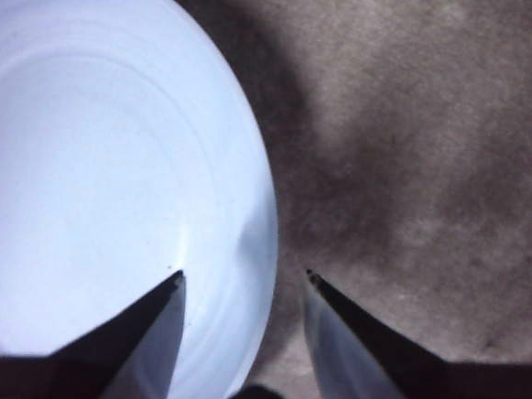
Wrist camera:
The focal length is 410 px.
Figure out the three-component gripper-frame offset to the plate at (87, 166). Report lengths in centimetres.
left by 6.8 cm, up by 2.4 cm, forward by 5.1 cm
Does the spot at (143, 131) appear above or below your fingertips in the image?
above
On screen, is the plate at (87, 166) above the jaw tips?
yes
